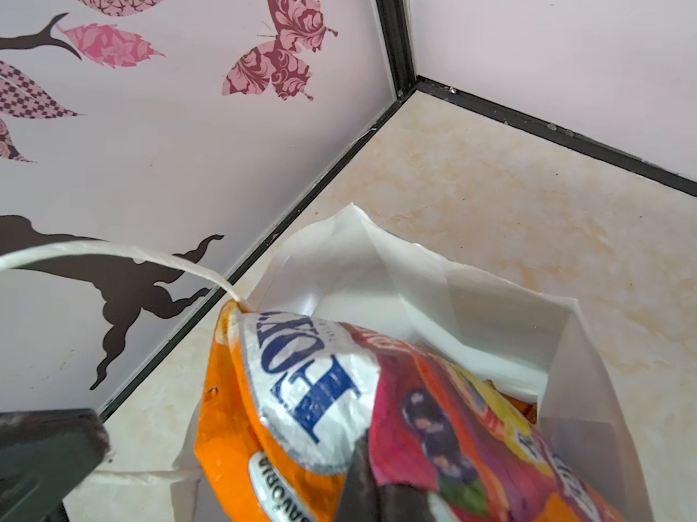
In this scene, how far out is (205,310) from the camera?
1.908 feet

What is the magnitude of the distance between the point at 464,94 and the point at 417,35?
11.7 centimetres

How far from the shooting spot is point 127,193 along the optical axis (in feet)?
1.494

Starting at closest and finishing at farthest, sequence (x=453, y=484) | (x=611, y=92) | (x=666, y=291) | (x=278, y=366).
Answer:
(x=453, y=484) → (x=278, y=366) → (x=666, y=291) → (x=611, y=92)

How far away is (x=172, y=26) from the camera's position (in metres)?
0.399

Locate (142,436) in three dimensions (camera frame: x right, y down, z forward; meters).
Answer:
(-0.240, 0.193, 0.476)

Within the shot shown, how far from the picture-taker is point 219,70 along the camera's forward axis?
0.453 metres

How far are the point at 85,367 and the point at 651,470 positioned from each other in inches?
25.20

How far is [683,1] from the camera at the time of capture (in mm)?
327

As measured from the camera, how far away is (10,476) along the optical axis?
0.119 m

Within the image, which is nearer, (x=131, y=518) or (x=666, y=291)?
(x=666, y=291)

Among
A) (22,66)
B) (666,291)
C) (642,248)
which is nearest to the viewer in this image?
(22,66)

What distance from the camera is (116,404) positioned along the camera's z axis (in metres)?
0.536

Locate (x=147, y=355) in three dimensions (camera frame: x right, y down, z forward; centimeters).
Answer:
(-29.0, 12.7, 58.3)

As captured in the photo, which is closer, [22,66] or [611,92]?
[22,66]

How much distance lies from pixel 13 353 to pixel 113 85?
0.306 m

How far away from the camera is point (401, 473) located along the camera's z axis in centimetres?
7.9

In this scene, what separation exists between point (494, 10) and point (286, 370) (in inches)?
21.14

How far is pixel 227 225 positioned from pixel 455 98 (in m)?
0.401

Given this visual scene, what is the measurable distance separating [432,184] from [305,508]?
47.2cm

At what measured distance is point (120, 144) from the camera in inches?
16.69

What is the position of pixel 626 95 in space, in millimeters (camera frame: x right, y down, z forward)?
(335, -187, 422)

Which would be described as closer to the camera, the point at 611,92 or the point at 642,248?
the point at 642,248
